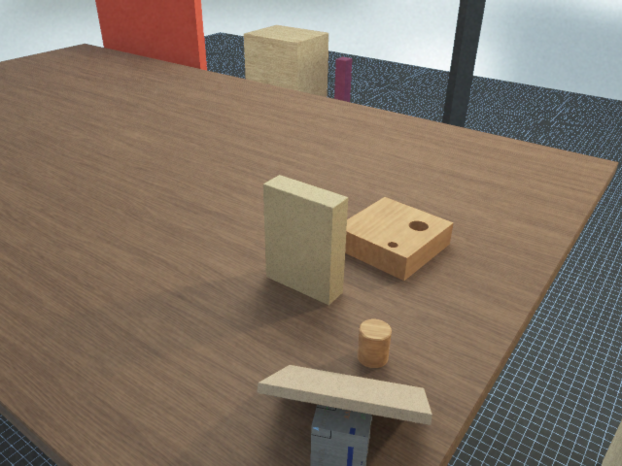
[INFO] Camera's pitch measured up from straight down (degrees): 58
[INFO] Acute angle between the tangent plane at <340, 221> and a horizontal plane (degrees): 90
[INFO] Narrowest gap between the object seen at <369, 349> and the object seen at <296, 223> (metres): 0.098
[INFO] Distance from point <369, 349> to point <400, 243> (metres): 0.240
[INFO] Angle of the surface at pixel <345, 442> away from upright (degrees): 0
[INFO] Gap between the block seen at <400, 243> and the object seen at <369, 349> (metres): 0.161
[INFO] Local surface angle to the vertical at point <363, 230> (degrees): 90
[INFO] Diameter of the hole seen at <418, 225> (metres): 0.033
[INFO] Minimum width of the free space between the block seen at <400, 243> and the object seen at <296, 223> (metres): 0.089
